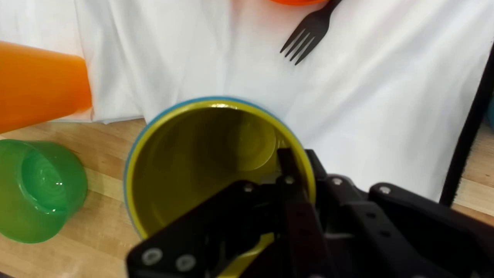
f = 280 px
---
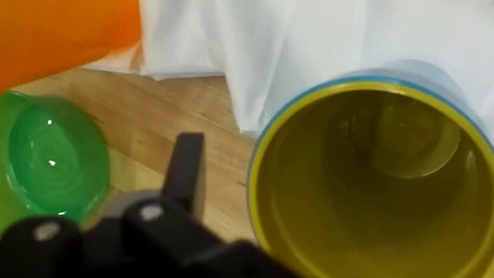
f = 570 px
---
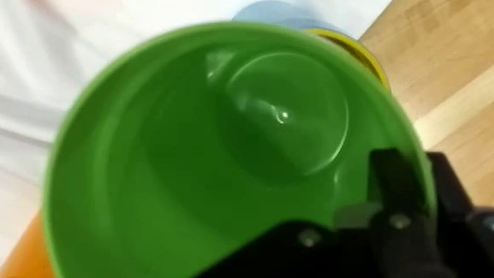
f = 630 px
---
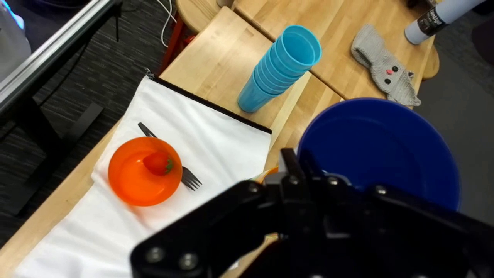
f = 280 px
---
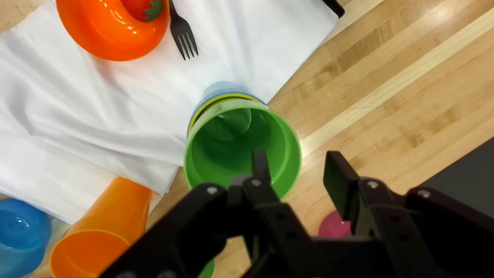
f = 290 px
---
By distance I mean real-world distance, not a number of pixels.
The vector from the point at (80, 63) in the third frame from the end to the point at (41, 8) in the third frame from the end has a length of 4 centimetres.
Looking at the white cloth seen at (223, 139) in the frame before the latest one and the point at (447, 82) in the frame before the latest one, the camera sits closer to the white cloth seen at (223, 139) in the frame before the latest one.
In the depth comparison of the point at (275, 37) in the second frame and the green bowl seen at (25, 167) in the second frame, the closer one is the point at (275, 37) in the second frame.
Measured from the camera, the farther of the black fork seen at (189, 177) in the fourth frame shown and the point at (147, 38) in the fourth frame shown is the point at (147, 38) in the fourth frame shown.
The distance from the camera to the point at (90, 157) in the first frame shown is 34 centimetres.
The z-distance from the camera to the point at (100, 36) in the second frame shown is 32 centimetres.
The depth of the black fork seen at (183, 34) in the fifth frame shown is 38 centimetres.
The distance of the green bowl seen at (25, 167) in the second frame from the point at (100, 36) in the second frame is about 16 centimetres.
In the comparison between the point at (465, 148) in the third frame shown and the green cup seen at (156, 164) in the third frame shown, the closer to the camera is the green cup seen at (156, 164) in the third frame shown.
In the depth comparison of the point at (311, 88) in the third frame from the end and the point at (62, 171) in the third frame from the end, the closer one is the point at (62, 171) in the third frame from the end.
